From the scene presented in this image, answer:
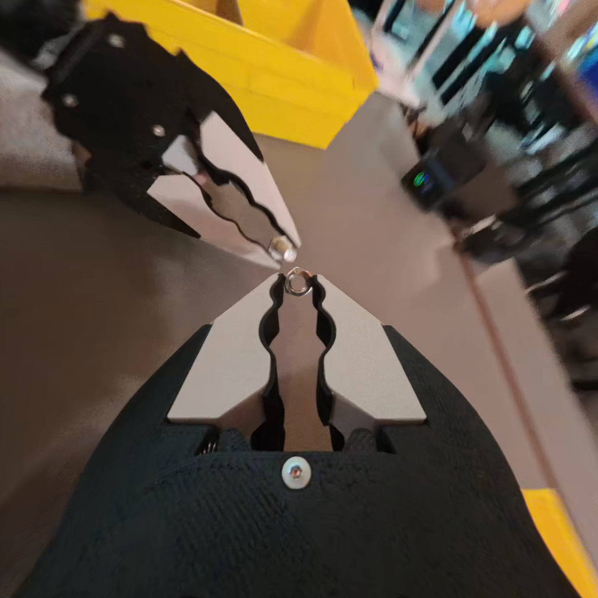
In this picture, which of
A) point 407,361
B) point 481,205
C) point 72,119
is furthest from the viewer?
point 481,205

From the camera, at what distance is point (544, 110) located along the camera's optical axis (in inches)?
50.52

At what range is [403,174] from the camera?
17.51 inches

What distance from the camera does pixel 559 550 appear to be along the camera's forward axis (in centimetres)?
18.5

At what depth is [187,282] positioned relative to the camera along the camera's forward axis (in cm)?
22.7

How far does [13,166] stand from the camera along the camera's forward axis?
180 millimetres

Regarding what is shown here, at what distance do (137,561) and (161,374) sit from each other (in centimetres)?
4.4

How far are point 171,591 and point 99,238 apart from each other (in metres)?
0.24

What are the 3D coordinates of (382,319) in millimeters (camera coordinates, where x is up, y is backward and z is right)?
(-25, -312, 103)

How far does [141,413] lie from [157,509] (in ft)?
0.09

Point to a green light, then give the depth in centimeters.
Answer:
[419,179], 40.7 centimeters

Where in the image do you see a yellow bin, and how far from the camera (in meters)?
(275, 64), 0.244 meters

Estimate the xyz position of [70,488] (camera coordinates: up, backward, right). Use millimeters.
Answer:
(-117, -154, -141)

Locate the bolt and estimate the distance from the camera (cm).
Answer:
(284,249), 18.9 cm

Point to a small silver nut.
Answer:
(297, 282)

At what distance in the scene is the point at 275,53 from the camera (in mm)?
234

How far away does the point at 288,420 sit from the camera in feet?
0.74

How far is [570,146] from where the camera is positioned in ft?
9.31

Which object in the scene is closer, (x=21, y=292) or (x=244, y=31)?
(x=21, y=292)

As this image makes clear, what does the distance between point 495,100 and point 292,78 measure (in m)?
2.46

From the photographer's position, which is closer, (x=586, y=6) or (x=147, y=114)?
(x=147, y=114)
